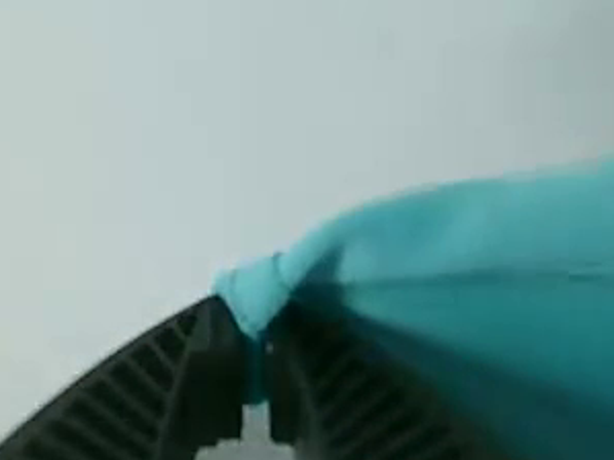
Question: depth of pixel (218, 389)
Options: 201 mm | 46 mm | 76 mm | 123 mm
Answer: 123 mm

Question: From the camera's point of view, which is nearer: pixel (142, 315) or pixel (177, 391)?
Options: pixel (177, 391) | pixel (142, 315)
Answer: pixel (177, 391)

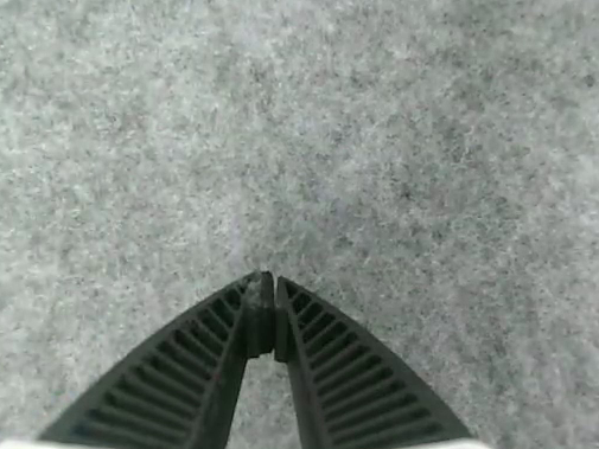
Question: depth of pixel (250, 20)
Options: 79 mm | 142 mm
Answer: 142 mm

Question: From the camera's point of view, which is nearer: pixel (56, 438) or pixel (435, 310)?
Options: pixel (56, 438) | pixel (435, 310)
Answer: pixel (56, 438)

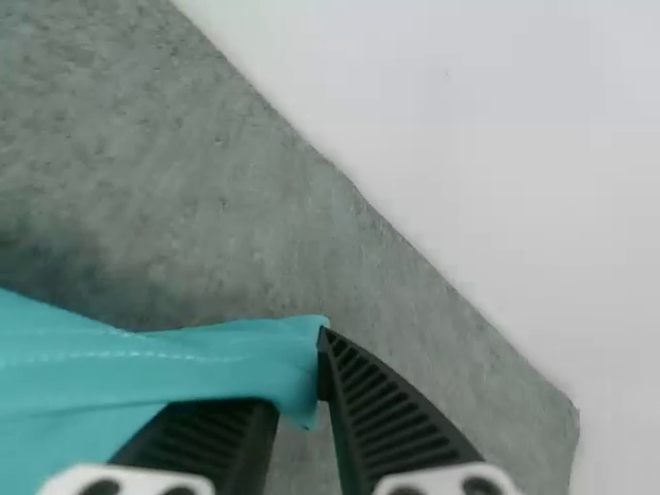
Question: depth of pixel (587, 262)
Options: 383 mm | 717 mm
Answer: 383 mm

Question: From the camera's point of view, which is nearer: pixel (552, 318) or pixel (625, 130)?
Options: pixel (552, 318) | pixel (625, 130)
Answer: pixel (625, 130)

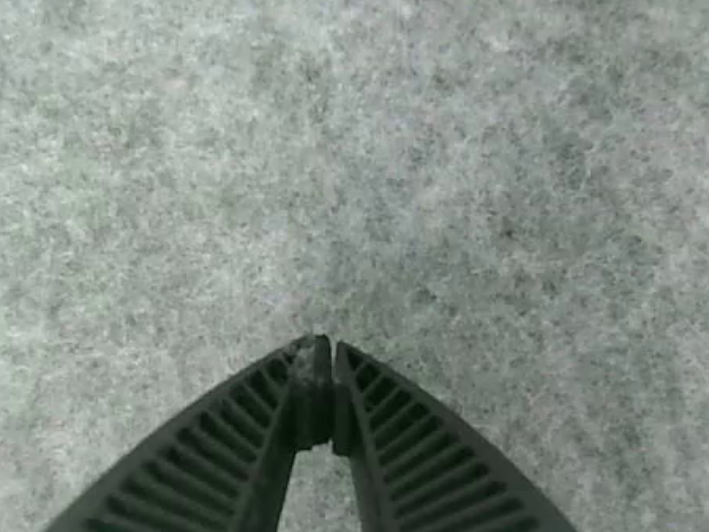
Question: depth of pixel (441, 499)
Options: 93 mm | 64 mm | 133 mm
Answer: 93 mm

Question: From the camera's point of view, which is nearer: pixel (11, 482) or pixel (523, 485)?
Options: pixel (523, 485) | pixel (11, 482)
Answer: pixel (523, 485)

